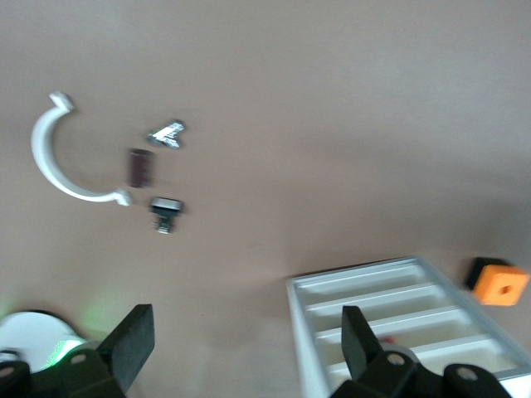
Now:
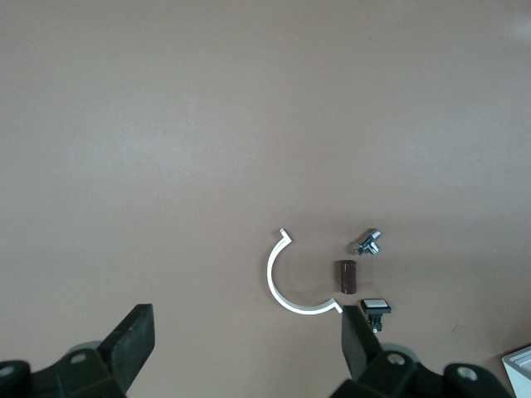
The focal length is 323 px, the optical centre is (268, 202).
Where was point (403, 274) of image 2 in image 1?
[207, 179]
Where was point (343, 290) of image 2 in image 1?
[132, 182]
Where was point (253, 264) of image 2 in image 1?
[24, 129]
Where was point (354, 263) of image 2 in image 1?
[150, 155]
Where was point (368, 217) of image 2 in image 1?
[174, 105]
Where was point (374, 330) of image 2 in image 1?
[164, 230]
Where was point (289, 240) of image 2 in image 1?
[67, 109]
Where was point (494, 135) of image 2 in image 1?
[346, 42]
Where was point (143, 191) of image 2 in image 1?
out of view
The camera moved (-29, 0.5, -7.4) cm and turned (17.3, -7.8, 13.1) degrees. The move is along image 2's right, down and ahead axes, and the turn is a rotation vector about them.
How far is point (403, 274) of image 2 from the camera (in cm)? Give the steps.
Match in image 1: (207, 179)
Lens distortion: small
With the camera's turn undone = (207, 179) rotated by (-17.3, 7.8, -13.1) degrees = (258, 287)
Parallax in x = 258 − 403 = -145 px
Pixels from centre = 258 − 268 = -10 px
Depth = (focal length × move right − pixels from centre × move ahead) / parallax = (323 × (-29) − (-10) × (-7.4)) / (-145) = (-9367 − 74) / (-145) = -9441 / (-145) = 65.1 cm
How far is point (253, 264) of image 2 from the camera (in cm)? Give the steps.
Match in image 1: (24, 129)
Lens distortion: small
With the camera's turn undone = (24, 129) rotated by (-17.3, 7.8, -13.1) degrees = (88, 277)
Parallax in x = 88 − 253 = -165 px
Pixels from centre = 88 − 268 = -180 px
Depth = (focal length × move right − pixels from centre × move ahead) / parallax = (323 × (-29) − (-180) × (-7.4)) / (-165) = (-9367 − 1332) / (-165) = -10699 / (-165) = 64.8 cm
